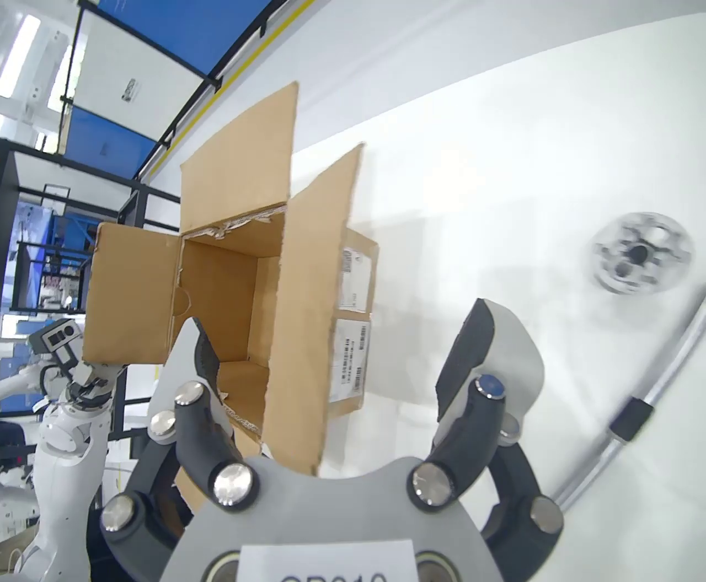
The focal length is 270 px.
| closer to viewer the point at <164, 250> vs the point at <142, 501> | point at <142, 501> |
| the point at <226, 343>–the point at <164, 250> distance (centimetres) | 19.9 |
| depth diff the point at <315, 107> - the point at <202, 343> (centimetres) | 147.5 |
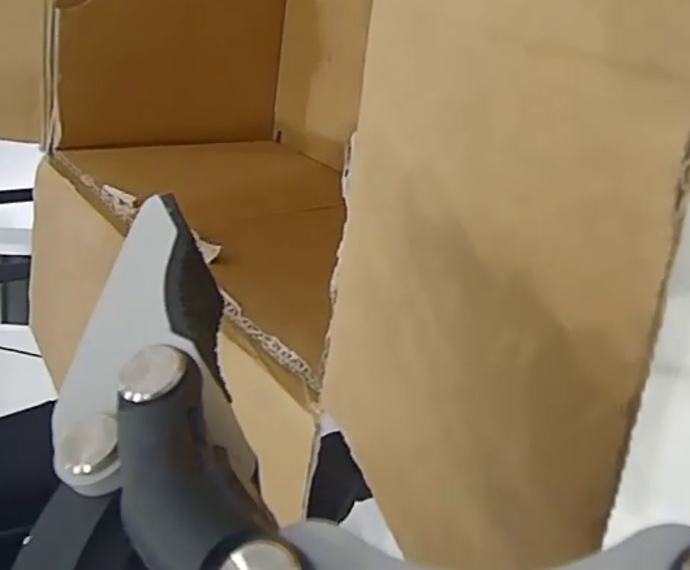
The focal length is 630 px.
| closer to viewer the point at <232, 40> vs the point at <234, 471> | point at <234, 471> |
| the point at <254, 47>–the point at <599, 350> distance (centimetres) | 42.0 |
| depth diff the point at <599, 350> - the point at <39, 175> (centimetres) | -33.2 |
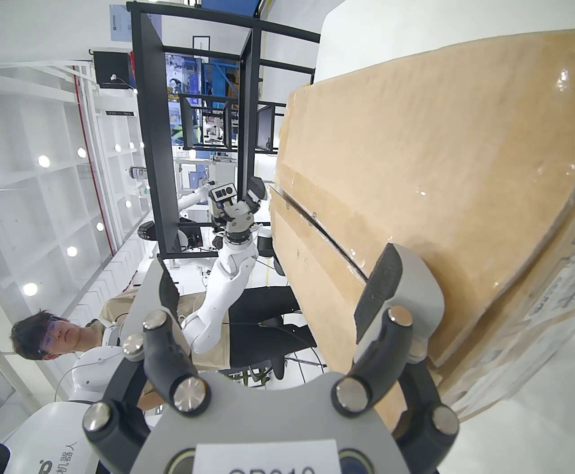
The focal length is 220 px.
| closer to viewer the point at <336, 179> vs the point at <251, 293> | point at <336, 179> |
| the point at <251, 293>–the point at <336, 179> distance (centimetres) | 106.1 |
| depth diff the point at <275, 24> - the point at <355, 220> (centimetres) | 43.2 |
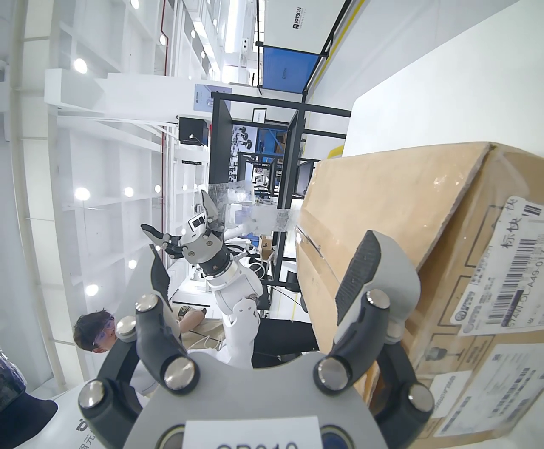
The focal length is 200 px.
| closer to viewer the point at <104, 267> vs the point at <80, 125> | point at <80, 125> |
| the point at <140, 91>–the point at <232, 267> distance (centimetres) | 396.7 |
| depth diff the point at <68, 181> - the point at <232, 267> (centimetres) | 281.9 |
